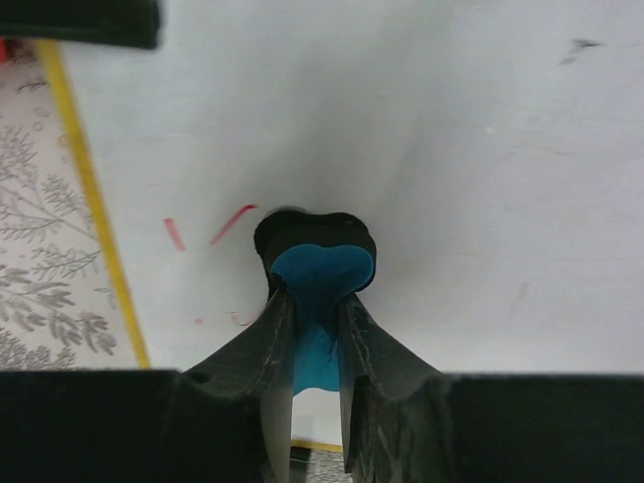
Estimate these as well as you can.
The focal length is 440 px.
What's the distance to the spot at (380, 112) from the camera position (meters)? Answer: About 0.118 meters.
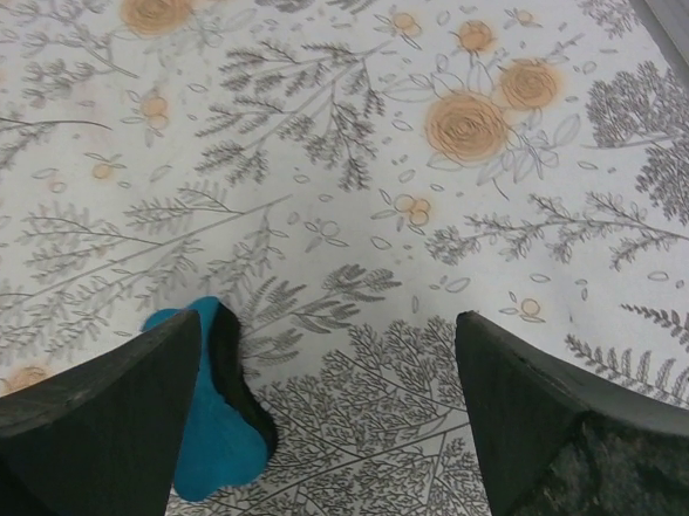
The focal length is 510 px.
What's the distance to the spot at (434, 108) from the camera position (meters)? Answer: About 0.253 meters.
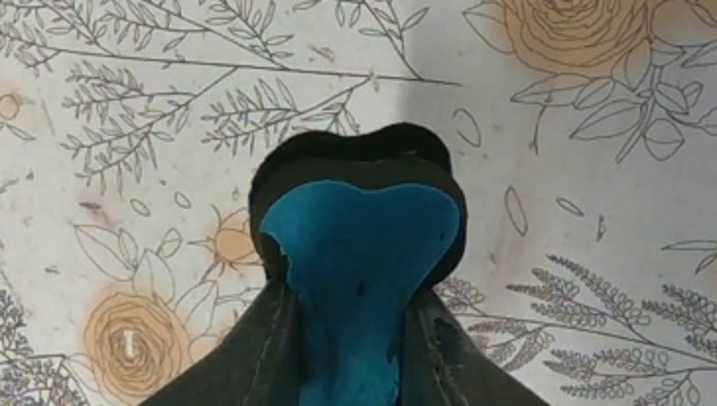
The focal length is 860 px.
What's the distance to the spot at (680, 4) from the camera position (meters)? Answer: About 0.197 meters.
